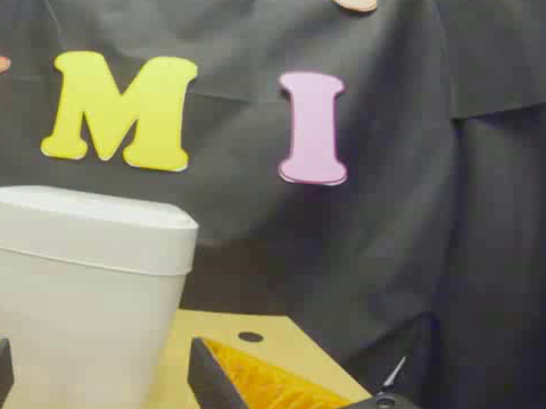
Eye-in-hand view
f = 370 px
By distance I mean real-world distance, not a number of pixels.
From pixel (46, 319) to pixel (98, 285) it is seven centimetres.
Straight-line distance, pixel (338, 9) to pixel (89, 82): seventy-two centimetres.
Pixel (338, 9) appears at a camera distance of eighty-eight centimetres.
In camera coordinates, pixel (89, 82) has a depth of seventy-two centimetres.
The estimated depth of pixel (189, 128) from the camera is eighty centimetres.
The straight-line distance between pixel (172, 39) and pixel (189, 128) is twenty-seven centimetres.
In this image, the depth of pixel (46, 319) is roughly twenty-six centimetres.
Of pixel (290, 260) and pixel (98, 285), the shallower in depth is pixel (98, 285).
